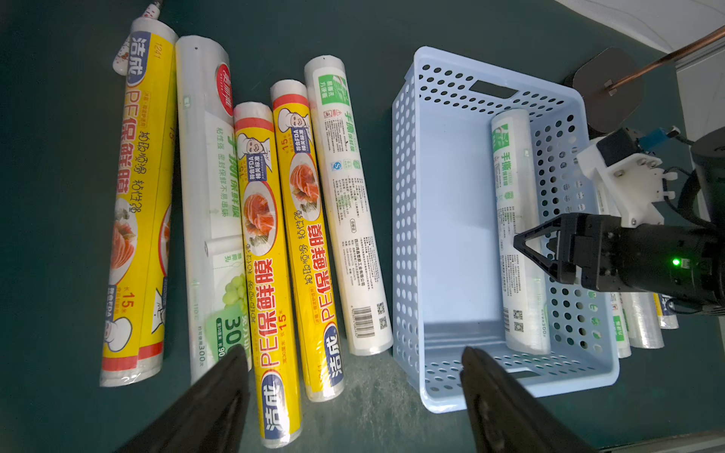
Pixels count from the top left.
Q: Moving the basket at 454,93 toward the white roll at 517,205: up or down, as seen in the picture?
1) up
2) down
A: 2
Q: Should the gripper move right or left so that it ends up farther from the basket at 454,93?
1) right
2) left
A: 2
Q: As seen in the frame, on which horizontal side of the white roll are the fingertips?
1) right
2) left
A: 2
